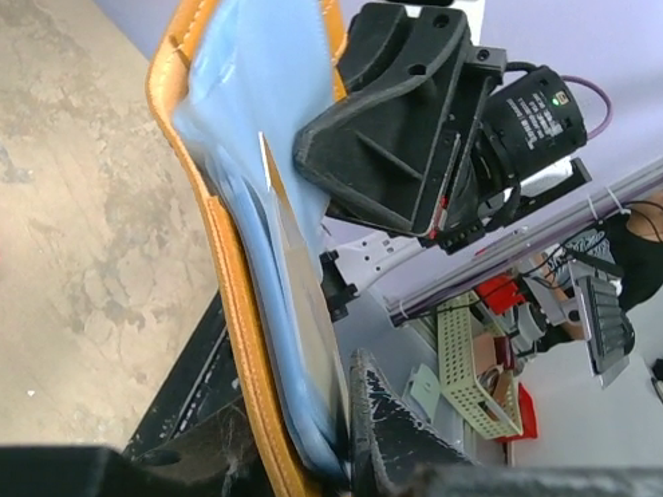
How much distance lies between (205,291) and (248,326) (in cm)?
60.9

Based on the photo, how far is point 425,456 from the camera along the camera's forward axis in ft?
0.24

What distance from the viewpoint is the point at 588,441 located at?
2.80 metres

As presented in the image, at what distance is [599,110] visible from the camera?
775mm

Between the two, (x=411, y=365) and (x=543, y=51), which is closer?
(x=543, y=51)

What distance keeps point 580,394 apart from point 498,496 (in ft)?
11.41

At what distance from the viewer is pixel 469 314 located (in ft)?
3.72

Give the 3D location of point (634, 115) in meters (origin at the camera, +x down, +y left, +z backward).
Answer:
(-0.202, -0.460, -0.773)

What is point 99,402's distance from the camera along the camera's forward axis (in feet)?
1.62

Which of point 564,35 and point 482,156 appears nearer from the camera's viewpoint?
point 482,156

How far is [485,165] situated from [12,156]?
0.49m

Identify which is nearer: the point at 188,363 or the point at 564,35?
the point at 188,363

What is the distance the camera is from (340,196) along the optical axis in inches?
7.78

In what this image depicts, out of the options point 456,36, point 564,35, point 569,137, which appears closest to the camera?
point 456,36

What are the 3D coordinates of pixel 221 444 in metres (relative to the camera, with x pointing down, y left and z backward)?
(0.030, 0.017, -0.079)

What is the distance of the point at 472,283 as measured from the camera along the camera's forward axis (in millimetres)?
964

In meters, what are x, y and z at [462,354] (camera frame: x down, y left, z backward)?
(0.217, -0.269, -1.048)

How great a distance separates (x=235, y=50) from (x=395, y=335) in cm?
93.1

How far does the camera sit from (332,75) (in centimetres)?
17.9

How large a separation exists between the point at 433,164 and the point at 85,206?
0.48m

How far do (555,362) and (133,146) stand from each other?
3256 millimetres

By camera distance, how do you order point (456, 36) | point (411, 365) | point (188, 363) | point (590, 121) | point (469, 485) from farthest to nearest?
point (411, 365)
point (590, 121)
point (188, 363)
point (456, 36)
point (469, 485)

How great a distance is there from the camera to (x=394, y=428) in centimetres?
8.7
